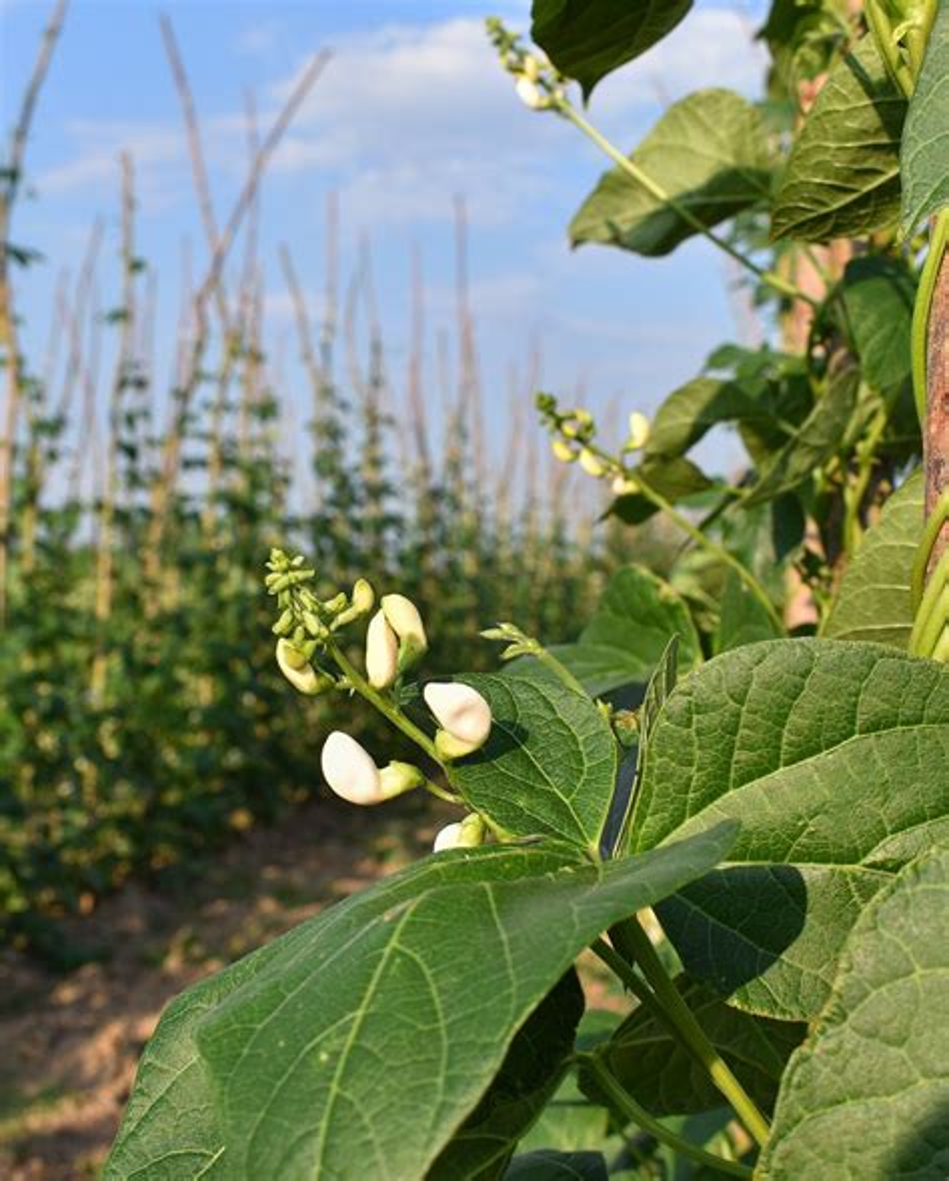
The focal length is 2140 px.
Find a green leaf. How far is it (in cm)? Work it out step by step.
Pixel: (681, 1071)
Endpoints: (581, 1079), (799, 1043)
Size in the image = √((799 − 581)² + (1079 − 1043)²) = 221 px
Actual size ≈ 5.9 cm
Depth = focal length × actual size / size in the image = 2140 × 5.9 / 221 = 57.1 cm
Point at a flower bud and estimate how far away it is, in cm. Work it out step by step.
Pixel: (405, 629)
Endpoints: (395, 595), (413, 667)
Size in the image = √((413 − 395)² + (667 − 595)²) = 74 px
Actual size ≈ 1.8 cm
Depth = focal length × actual size / size in the image = 2140 × 1.8 / 74 = 52.1 cm
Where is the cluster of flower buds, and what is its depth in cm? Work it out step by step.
Pixel: (309, 621)
Endpoints: (299, 555), (315, 695)
Size in the image = √((315 − 299)² + (695 − 555)²) = 141 px
Actual size ≈ 3.3 cm
Depth = focal length × actual size / size in the image = 2140 × 3.3 / 141 = 50.1 cm
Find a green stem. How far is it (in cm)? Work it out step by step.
Pixel: (677, 205)
Endpoints: (553, 103), (815, 307)
Size in the image = √((815 − 553)² + (307 − 103)²) = 332 px
Actual size ≈ 12.4 cm
Depth = focal length × actual size / size in the image = 2140 × 12.4 / 332 = 79.9 cm
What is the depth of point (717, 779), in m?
0.469
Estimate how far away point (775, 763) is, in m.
0.467
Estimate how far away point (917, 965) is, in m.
0.409
